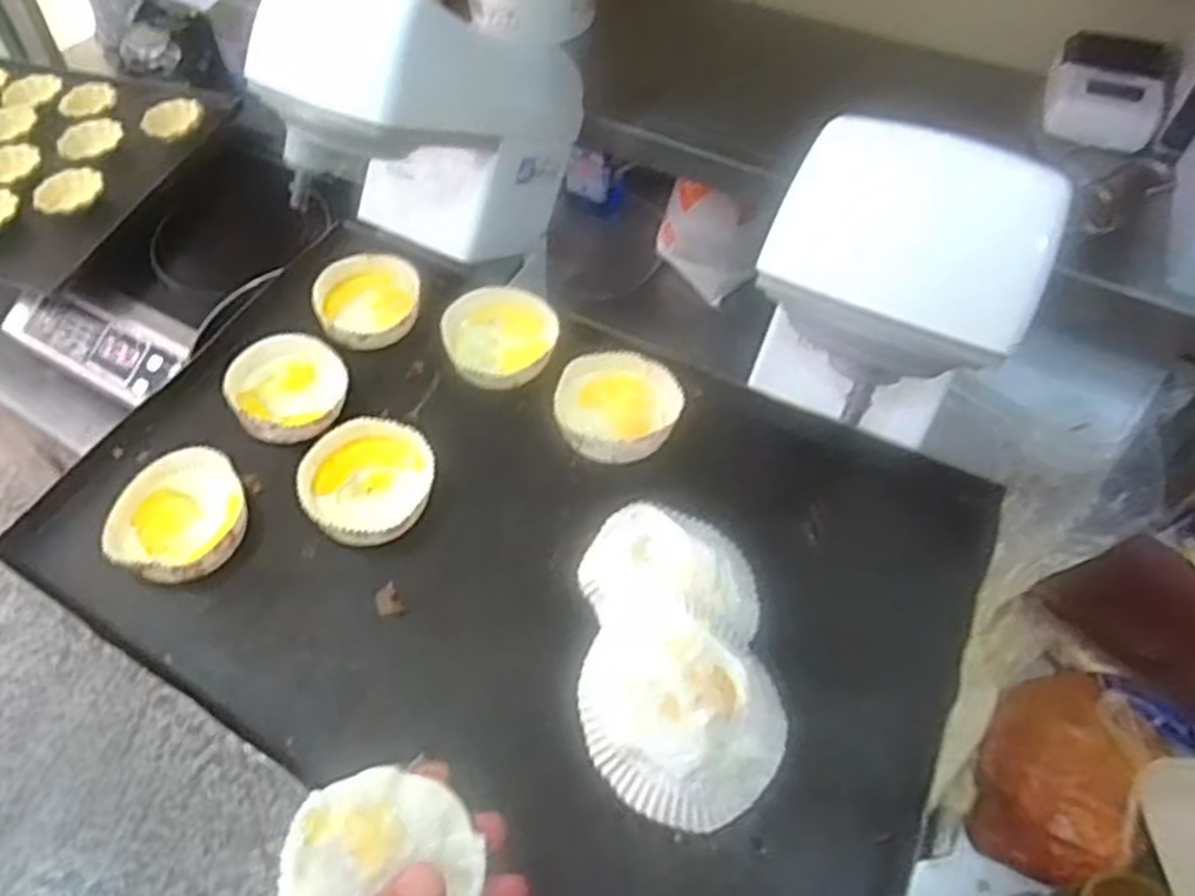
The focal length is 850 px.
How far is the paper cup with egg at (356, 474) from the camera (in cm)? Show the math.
Edges: (295, 480), (435, 480)
Real size ~ 10.4 cm
Size in the image = 435 - 295 = 140 px
Depth = focal length * real size / size in the image = 850 * 10.4 / 140 = 63.1 cm
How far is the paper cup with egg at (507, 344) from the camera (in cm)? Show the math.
Edges: (439, 333), (560, 333)
Real size ~ 10.1 cm
Size in the image = 560 - 439 = 121 px
Depth = focal length * real size / size in the image = 850 * 10.1 / 121 = 71.0 cm
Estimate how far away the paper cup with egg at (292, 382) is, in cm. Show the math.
Edges: (221, 388), (349, 388)
Real size ~ 10.3 cm
Size in the image = 349 - 221 = 128 px
Depth = focal length * real size / size in the image = 850 * 10.3 / 128 = 68.4 cm
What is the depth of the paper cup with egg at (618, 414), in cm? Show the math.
Edges: (552, 407), (684, 407)
Real size ~ 10.2 cm
Size in the image = 684 - 552 = 132 px
Depth = focal length * real size / size in the image = 850 * 10.2 / 132 = 65.7 cm
